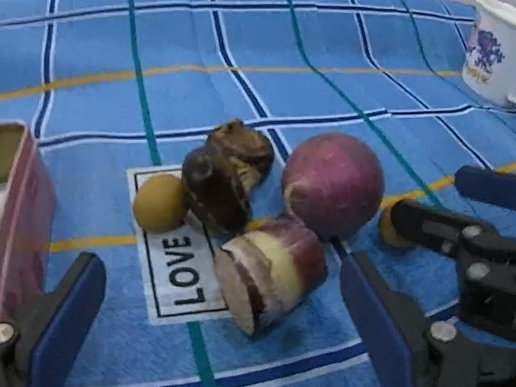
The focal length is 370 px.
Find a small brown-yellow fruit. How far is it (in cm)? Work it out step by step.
Position in the image: (159, 203)
Edge pixels: (156, 173), (161, 232)
Size in pixels = sqrt((161 - 156)^2 + (232 - 173)^2) = 59 px
True size: about 2.9 cm
Distance from the camera = focal length * true size / size in pixels = 370 * 2.9 / 59 = 18.2 cm
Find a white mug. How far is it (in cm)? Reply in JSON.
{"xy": [507, 54], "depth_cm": 27.6}
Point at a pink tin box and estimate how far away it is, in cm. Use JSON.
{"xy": [26, 226], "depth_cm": 14.1}
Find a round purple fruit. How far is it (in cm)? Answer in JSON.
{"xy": [332, 185], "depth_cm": 15.5}
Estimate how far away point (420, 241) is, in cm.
14.3
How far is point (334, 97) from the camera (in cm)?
28.2
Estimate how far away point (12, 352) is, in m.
0.066
